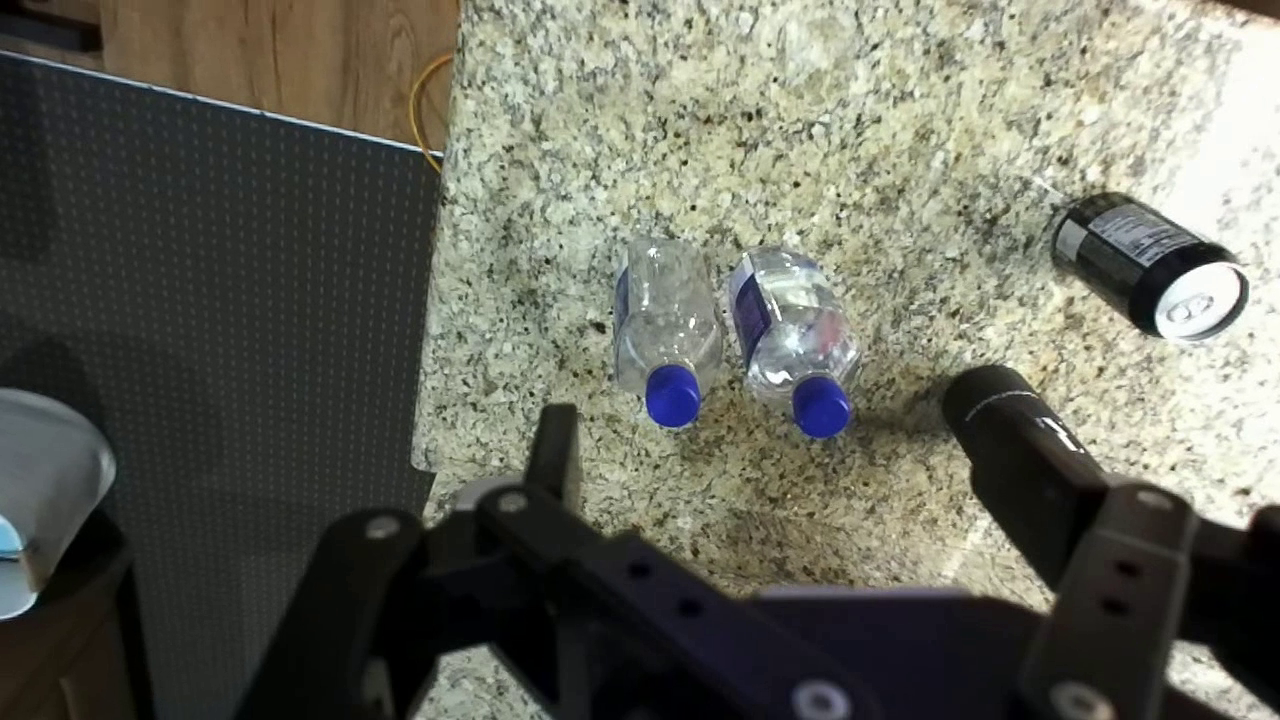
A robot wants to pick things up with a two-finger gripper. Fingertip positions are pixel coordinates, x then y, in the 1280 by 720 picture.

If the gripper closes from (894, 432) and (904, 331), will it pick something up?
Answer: No

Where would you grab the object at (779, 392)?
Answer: [[771, 412], [860, 381]]

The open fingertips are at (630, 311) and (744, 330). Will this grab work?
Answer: No

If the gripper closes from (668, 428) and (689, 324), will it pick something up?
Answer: Yes

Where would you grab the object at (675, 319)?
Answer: [[609, 362], [731, 366]]

